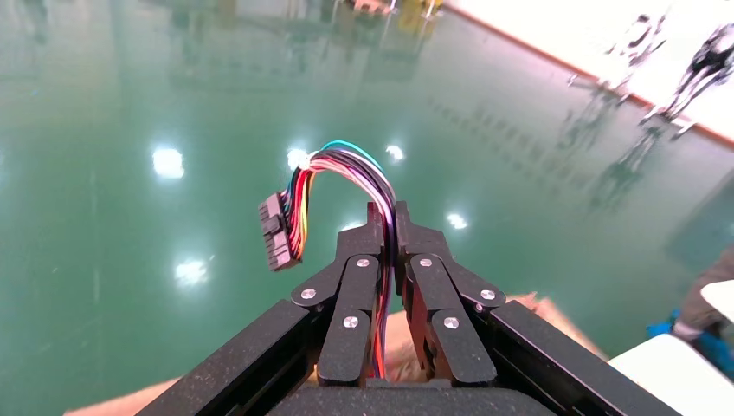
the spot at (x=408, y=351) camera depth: 28.5 cm
